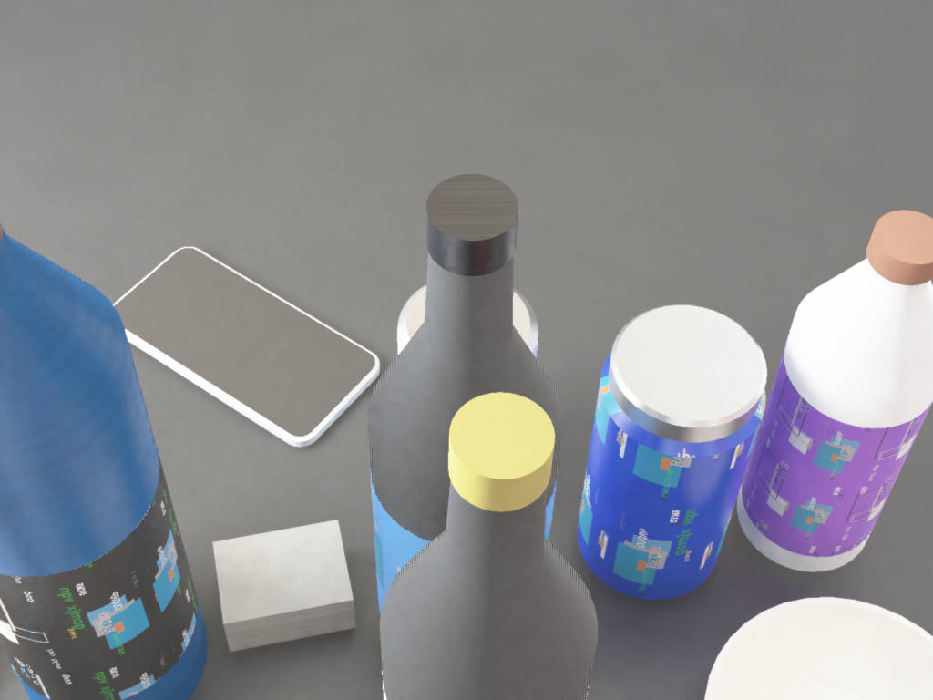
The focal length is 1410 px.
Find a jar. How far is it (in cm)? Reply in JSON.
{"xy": [669, 449], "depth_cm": 60.0}
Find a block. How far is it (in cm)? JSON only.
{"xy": [283, 585], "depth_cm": 67.4}
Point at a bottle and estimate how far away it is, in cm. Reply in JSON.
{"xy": [845, 404], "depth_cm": 61.0}
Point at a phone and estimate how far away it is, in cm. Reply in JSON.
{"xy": [246, 345], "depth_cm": 79.1}
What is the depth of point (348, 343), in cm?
79.3
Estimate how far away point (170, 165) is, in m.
0.890
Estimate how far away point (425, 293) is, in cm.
66.8
